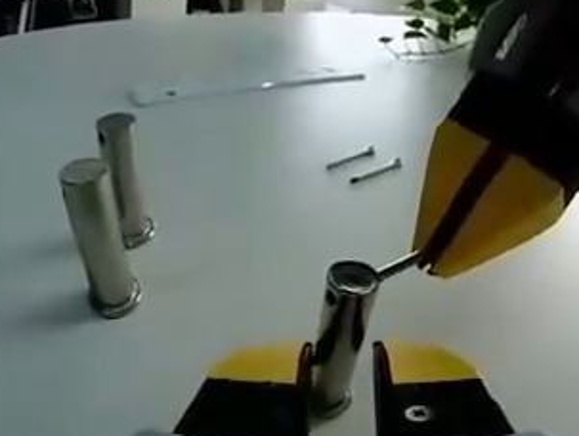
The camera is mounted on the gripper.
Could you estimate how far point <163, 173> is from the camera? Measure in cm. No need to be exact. 26
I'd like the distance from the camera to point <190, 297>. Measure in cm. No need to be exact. 18
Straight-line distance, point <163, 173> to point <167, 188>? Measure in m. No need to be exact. 0.02
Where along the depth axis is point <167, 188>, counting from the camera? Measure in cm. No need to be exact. 25
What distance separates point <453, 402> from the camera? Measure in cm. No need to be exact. 7
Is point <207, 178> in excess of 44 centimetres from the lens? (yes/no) No
